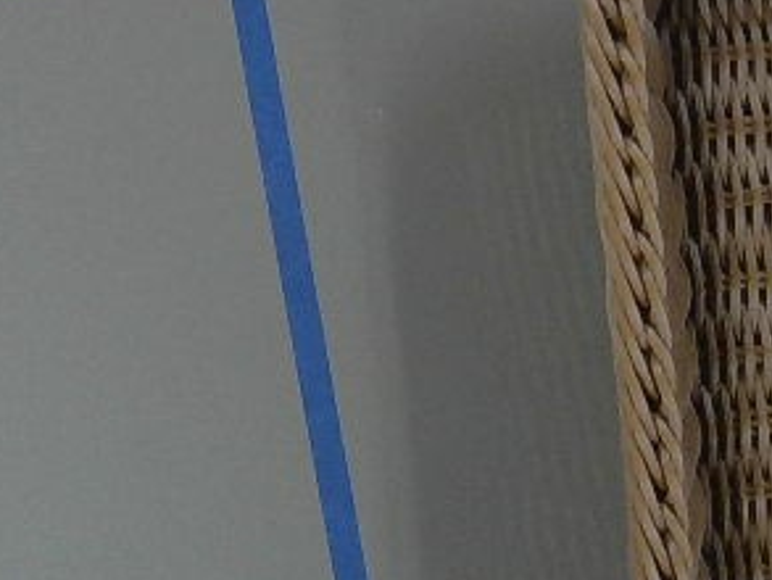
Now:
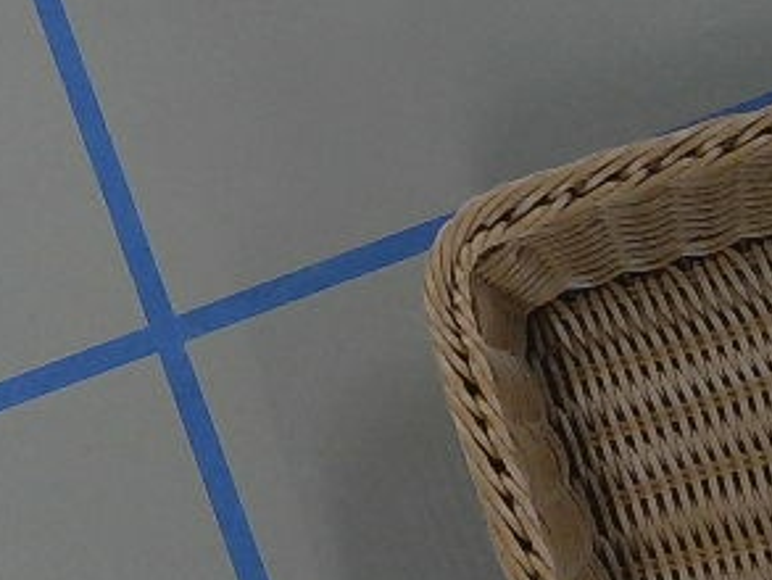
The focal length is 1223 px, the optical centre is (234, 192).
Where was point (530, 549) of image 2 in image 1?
[640, 228]
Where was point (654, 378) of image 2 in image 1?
out of view
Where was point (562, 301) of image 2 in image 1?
out of view
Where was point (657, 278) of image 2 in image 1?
out of view
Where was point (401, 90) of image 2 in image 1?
out of view
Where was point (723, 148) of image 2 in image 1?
out of view
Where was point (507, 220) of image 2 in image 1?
out of view
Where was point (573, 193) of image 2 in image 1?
out of view
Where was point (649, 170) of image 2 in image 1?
out of view
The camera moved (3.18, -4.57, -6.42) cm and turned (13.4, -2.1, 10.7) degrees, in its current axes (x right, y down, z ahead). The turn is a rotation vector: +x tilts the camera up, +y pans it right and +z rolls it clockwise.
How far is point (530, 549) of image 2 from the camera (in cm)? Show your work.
Same point in image 1: (640, 228)
Lens distortion: small
Without the rotation = (640, 228) rotated by (-13.4, 2.1, -10.7) degrees = (729, 437)
Parallax in x = 729 - 530 = 199 px
Pixels from centre = 729 - 234 = 495 px
Depth = (focal length · move right - pixels from centre · move ahead) / parallax = (1223 · 3.18 - 495 · (-6.42)) / 199 = (3889.14 - (-3177.9)) / 199 = 7067.04 / 199 = 35.5 cm
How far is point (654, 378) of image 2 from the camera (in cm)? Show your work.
Same point in image 1: out of view, so can't triangulate
Estimated depth ≈ 41.5 cm
